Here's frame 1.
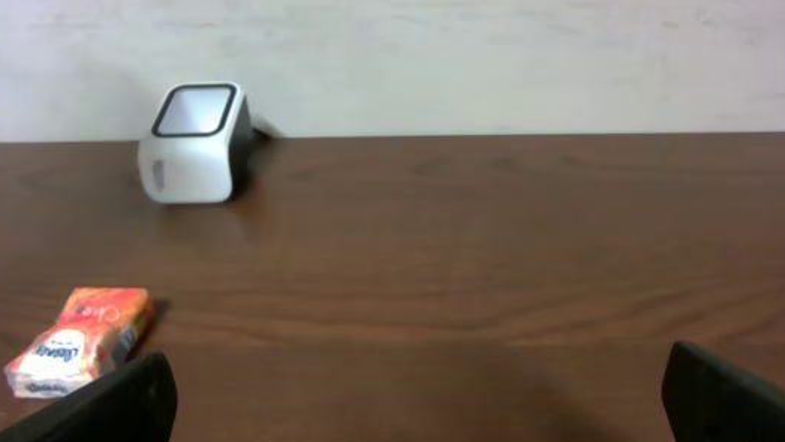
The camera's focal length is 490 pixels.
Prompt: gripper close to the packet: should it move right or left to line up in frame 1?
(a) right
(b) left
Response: (b) left

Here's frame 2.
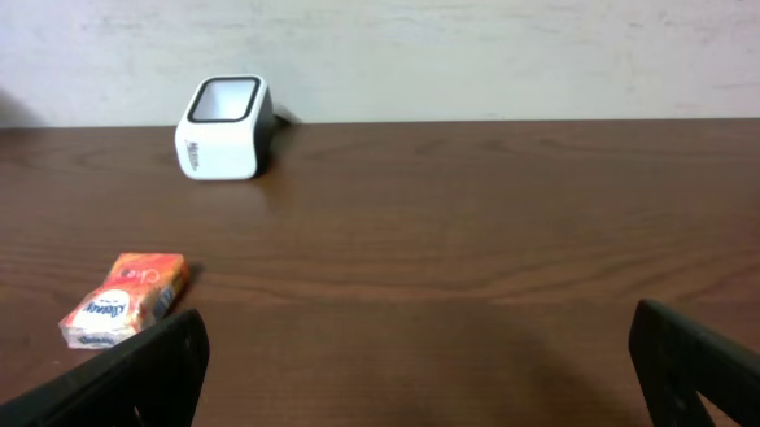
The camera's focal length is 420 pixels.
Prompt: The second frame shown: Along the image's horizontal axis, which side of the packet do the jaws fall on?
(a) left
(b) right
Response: (b) right

